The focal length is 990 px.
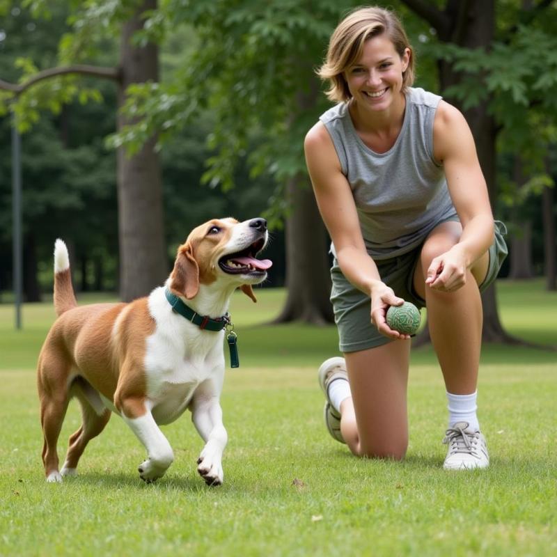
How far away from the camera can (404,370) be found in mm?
5613

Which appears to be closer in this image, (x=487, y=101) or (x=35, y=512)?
(x=35, y=512)

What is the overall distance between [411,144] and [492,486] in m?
1.82

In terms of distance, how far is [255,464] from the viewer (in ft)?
17.5

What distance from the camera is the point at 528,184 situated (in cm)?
3153

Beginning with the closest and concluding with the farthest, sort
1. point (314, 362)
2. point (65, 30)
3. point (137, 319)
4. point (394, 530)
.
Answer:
point (394, 530)
point (137, 319)
point (314, 362)
point (65, 30)

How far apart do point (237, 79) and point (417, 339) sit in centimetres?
502

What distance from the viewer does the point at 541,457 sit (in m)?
5.22

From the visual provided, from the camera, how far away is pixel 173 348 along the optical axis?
4750 mm

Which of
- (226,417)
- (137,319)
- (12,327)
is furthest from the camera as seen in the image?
(12,327)

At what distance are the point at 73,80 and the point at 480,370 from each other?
11873 millimetres

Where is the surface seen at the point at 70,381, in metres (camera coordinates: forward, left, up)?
(5.34, 1.13, -0.56)

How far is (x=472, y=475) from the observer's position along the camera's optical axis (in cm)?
460

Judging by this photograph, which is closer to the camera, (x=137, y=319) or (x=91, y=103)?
(x=137, y=319)

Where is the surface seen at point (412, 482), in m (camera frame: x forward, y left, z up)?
(4.46, -0.61, -0.92)

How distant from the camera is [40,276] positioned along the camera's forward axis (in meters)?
71.6

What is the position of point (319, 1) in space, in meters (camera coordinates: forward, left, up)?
(12.46, -0.52, 3.50)

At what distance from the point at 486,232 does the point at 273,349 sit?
11642 mm

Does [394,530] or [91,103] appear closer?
[394,530]

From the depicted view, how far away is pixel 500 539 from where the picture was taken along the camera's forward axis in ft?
10.5

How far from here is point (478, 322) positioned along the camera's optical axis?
5098 mm

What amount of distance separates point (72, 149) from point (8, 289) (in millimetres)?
14908

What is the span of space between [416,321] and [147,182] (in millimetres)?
15066
